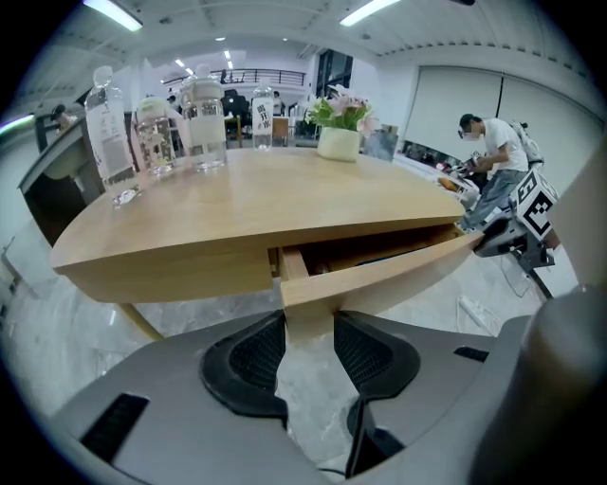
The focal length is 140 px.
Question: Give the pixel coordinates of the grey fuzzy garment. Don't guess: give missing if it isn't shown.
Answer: missing

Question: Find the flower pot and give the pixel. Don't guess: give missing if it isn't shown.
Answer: column 339, row 141

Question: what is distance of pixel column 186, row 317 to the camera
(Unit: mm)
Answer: 397 mm.

